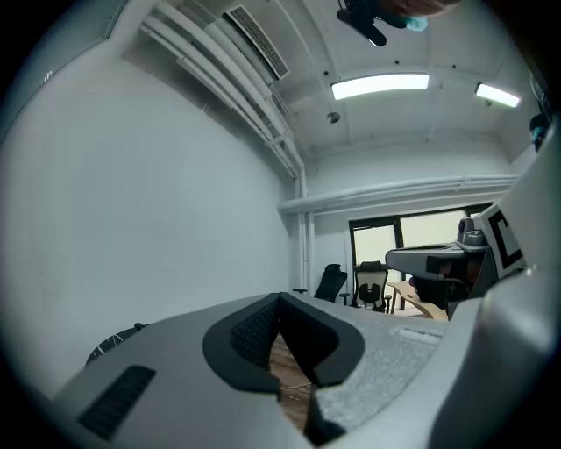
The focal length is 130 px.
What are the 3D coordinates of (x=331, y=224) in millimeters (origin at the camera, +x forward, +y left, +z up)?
(2290, -937, 21)

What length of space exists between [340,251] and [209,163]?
224.6 centimetres

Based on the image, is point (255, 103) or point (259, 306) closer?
point (259, 306)

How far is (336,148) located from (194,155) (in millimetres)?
2556

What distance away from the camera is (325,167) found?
7.841ft

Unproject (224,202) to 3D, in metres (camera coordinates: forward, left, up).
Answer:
(1.293, 0.564, 0.238)

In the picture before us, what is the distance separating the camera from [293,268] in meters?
2.380

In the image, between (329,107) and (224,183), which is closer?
(224,183)

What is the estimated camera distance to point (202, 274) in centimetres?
96.6

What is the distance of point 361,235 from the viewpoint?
7.197 feet

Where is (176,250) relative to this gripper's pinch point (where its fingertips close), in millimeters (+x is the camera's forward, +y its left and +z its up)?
(707, 761, -131)

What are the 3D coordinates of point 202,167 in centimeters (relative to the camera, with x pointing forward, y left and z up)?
(107.2, 72.1, 53.3)

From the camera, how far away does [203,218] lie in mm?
1058

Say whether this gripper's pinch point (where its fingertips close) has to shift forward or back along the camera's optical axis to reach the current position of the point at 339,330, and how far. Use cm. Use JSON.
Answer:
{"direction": "back", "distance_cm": 6.0}

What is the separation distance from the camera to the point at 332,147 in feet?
7.930

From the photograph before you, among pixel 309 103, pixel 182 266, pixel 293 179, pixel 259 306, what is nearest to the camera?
pixel 259 306

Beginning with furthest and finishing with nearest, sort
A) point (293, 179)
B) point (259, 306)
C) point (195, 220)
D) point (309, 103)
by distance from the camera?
point (293, 179), point (309, 103), point (195, 220), point (259, 306)

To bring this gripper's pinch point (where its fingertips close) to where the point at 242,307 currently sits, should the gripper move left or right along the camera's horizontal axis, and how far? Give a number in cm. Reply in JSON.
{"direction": "left", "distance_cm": 3.2}

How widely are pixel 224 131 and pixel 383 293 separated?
2910 millimetres

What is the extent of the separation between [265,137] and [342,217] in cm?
181.6

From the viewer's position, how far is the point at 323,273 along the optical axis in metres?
2.076

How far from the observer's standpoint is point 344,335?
0.045 metres

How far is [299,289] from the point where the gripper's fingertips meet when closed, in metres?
2.115

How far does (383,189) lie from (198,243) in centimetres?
232.0

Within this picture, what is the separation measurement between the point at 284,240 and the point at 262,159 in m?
1.473

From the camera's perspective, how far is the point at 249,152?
176.3 cm

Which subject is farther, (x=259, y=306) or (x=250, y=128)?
(x=250, y=128)
